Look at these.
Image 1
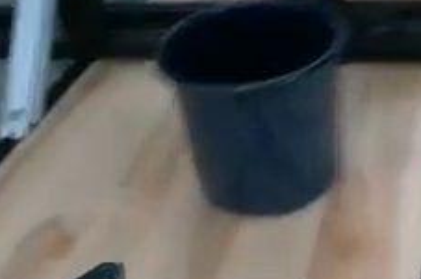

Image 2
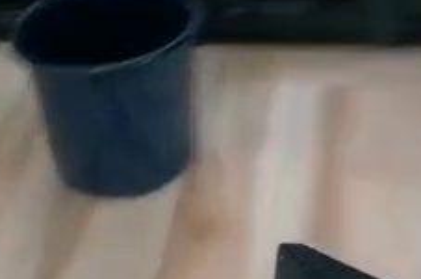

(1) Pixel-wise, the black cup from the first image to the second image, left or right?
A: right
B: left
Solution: B
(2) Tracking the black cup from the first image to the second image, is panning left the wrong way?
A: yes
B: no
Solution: B
